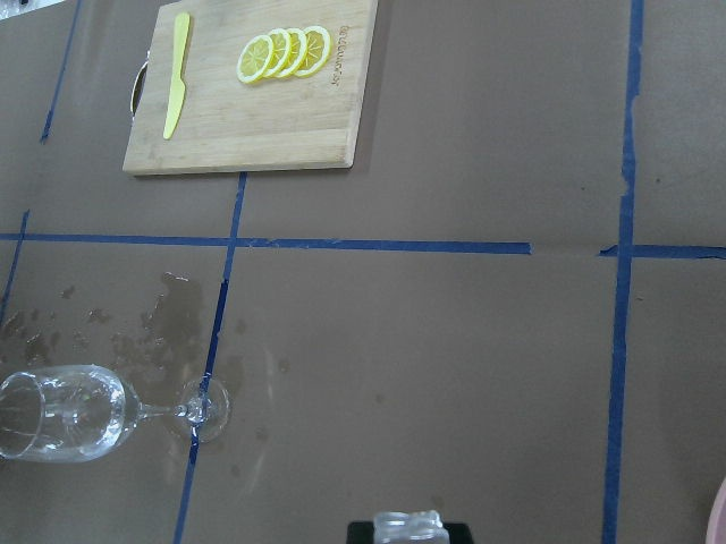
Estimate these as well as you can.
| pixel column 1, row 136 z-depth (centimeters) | 85.4 |
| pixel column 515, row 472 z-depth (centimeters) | 41.2 |
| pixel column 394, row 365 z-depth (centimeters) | 47.5 |
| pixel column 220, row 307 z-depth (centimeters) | 57.6 |
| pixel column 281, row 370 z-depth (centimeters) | 52.5 |
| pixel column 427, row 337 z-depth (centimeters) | 46.7 |
